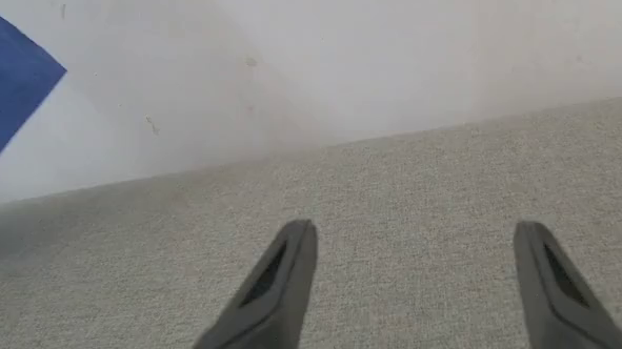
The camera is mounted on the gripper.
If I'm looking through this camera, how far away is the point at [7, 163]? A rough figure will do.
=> 640 mm.
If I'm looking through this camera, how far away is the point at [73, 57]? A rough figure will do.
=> 548 mm.
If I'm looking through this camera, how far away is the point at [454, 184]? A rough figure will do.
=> 312 mm.
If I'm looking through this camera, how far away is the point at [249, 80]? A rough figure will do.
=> 531 mm.
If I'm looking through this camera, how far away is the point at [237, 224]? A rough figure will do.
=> 337 mm.
